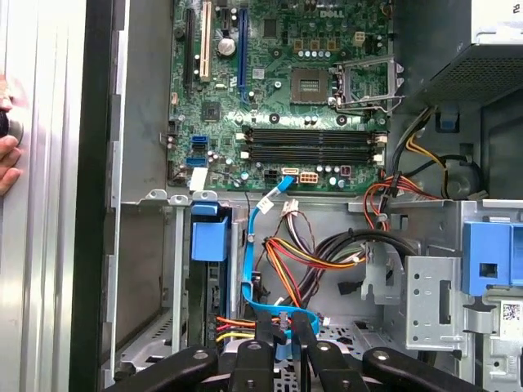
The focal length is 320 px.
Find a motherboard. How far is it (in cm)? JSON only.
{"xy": [282, 83], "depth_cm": 36.2}
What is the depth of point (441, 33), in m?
0.254
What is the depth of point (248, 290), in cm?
28.4
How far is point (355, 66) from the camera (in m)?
0.356
